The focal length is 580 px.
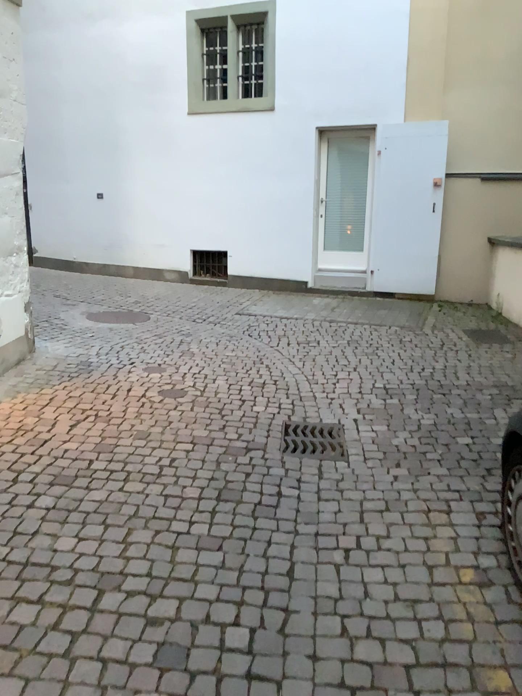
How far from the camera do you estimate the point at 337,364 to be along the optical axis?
4.96m

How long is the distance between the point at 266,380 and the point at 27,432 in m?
1.84

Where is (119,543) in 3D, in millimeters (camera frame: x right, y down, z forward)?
(-571, 828, 2355)

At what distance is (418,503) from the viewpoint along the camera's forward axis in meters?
2.74

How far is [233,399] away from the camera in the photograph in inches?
163

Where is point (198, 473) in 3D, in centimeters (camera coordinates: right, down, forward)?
(-32, 69, 302)

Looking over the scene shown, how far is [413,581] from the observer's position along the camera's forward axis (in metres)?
2.16

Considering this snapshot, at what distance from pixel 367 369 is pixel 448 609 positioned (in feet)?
9.55

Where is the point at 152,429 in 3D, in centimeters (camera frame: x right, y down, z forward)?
(-66, 55, 355)

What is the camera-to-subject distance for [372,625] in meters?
1.94

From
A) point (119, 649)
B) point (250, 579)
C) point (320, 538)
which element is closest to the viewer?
point (119, 649)

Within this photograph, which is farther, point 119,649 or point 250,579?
point 250,579

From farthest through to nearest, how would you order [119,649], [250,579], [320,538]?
[320,538] > [250,579] > [119,649]

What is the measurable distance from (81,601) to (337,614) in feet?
2.90

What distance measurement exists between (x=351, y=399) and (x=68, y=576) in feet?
8.25

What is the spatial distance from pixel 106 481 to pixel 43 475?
322 millimetres

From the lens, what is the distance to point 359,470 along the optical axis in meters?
3.12

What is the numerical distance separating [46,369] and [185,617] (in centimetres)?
299

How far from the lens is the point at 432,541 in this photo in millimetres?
2412

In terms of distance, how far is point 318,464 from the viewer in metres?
3.19

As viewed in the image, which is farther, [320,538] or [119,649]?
[320,538]

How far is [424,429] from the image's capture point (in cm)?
366
